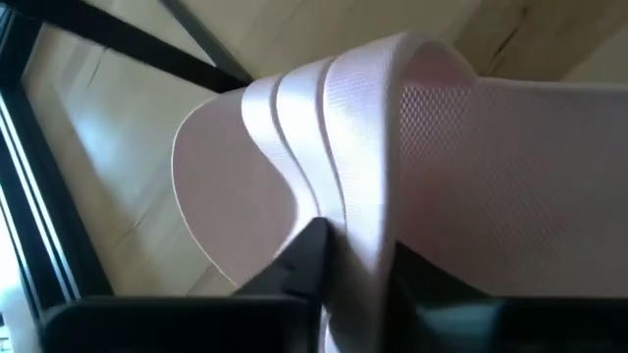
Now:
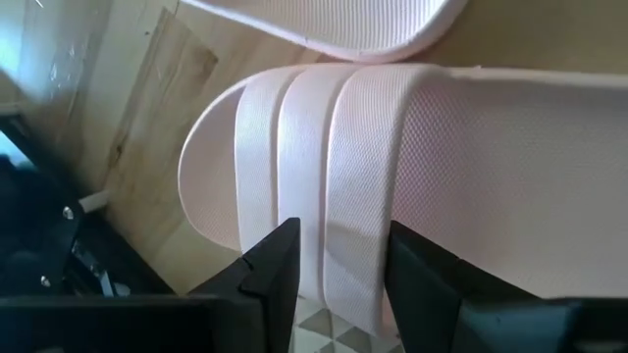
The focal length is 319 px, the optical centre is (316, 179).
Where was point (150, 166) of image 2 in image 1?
out of view
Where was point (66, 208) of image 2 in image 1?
out of view
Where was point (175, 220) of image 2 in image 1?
out of view
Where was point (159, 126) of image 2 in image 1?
out of view
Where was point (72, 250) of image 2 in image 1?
out of view
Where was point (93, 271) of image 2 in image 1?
out of view
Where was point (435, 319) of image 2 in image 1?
on the gripper
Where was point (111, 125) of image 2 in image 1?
out of view
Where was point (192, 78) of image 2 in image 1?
out of view
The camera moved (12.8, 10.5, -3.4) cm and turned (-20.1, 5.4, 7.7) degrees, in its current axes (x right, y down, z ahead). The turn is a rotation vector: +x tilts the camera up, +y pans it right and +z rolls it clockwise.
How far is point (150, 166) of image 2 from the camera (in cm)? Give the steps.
In image 1: out of view, so can't triangulate
Estimated depth ≈ 21.7 cm
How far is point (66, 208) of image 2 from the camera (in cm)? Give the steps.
In image 1: out of view, so can't triangulate
Estimated depth ≈ 23.7 cm
